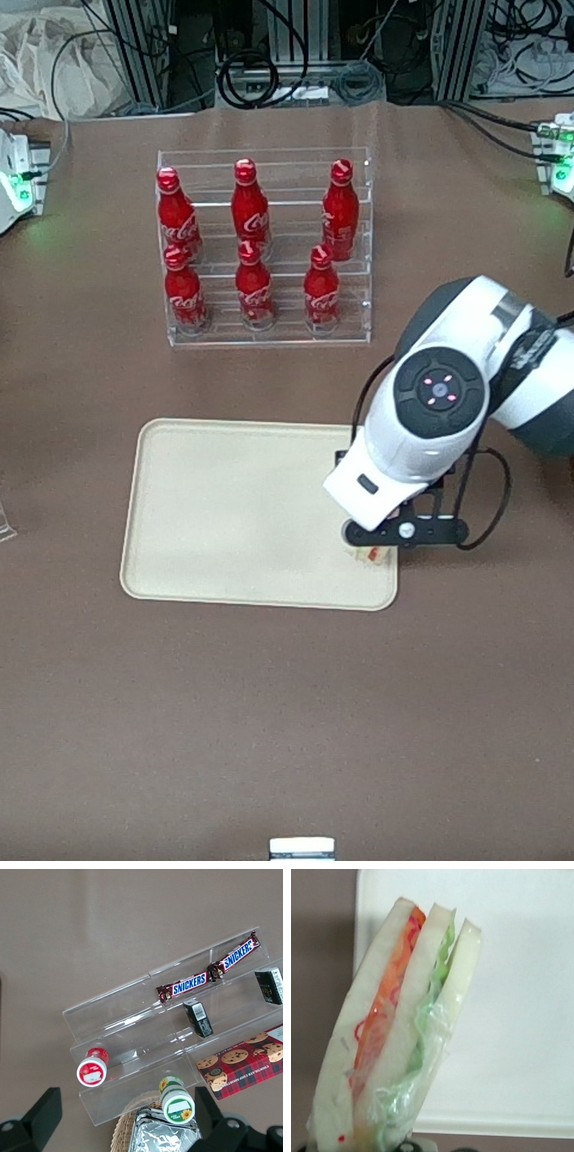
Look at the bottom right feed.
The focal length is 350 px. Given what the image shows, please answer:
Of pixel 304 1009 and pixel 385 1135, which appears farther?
pixel 304 1009

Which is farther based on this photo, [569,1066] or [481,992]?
[569,1066]

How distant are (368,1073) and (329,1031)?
210 mm

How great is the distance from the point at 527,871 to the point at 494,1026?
0.462ft

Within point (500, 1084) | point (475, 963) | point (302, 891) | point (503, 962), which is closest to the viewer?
point (475, 963)

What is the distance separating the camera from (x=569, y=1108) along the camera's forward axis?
36.7 centimetres

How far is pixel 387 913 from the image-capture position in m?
0.290

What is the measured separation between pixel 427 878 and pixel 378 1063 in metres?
0.203

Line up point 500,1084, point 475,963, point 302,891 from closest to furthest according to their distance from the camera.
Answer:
1. point 475,963
2. point 302,891
3. point 500,1084

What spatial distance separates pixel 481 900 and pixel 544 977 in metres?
0.092

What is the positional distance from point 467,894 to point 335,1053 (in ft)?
0.682

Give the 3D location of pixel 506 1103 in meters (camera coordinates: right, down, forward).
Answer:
(0.074, 0.093, 0.359)

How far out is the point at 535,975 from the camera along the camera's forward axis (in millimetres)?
319

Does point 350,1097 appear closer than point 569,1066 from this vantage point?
Yes

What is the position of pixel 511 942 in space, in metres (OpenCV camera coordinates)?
(0.069, -0.060, 0.307)

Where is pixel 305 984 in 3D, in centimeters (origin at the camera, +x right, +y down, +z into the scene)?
(-11.4, -2.3, 30.7)

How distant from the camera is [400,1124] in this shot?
0.415 feet

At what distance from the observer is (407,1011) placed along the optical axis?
138 mm

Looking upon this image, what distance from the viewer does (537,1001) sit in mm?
328

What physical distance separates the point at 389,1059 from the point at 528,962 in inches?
8.66

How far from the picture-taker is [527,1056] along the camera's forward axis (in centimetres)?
34.5

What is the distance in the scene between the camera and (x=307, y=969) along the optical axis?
0.303 meters

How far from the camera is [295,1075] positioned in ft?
1.102
